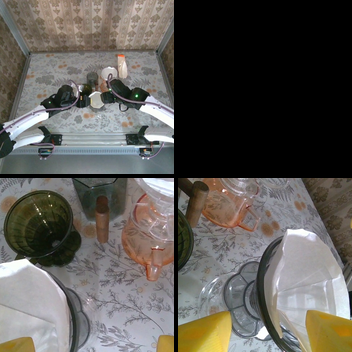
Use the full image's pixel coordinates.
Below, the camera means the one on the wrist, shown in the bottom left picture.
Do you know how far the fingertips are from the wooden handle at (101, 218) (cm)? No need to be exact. 18 centimetres
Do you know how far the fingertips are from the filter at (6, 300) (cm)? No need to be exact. 9 centimetres
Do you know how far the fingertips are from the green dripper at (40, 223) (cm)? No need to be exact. 26 centimetres
